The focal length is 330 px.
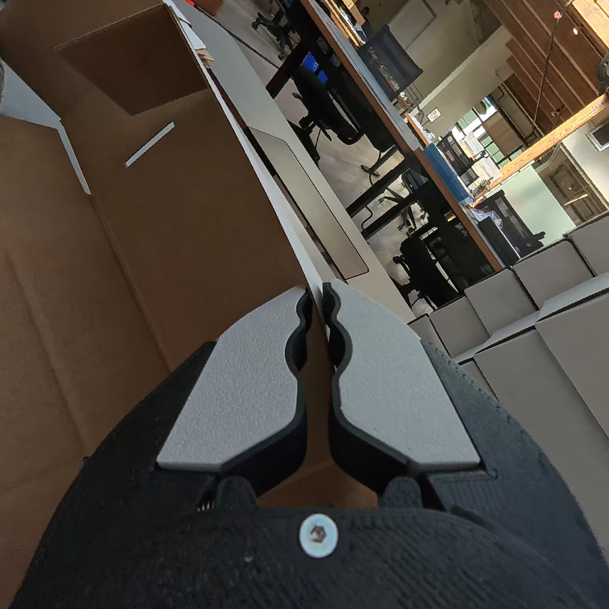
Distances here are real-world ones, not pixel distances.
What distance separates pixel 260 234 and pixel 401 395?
0.106 meters

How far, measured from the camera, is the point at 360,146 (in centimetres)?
467.7

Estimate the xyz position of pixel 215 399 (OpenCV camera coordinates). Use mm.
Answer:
(-20, 22, 78)

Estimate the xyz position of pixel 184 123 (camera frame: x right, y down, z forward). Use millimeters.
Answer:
(-63, -97, 180)

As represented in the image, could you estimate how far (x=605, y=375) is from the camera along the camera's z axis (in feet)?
0.650

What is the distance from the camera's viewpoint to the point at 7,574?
0.117m

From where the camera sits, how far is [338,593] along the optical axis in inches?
1.71

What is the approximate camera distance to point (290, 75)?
7.244ft

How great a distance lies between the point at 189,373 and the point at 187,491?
0.102 feet

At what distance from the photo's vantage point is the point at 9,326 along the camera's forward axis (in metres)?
0.154

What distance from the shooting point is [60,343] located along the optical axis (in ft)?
0.539

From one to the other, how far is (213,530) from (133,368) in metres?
0.152

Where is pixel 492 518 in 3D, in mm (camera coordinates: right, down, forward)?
(32, 36, 54)

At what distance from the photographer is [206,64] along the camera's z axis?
1.481 ft

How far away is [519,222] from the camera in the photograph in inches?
77.21
